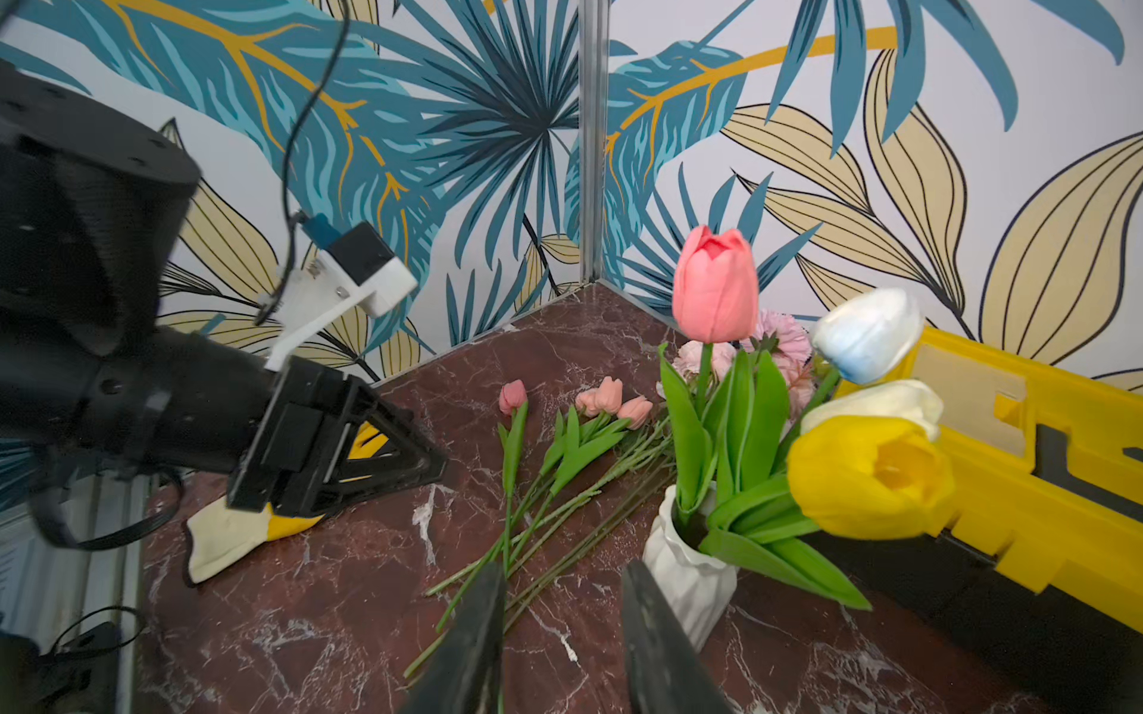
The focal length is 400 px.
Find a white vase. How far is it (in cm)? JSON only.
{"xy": [687, 573], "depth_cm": 23.9}
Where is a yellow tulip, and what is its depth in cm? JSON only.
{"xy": [866, 475], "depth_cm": 11.0}
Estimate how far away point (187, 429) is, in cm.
17.5
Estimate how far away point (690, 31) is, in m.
0.505
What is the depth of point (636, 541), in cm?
41.6
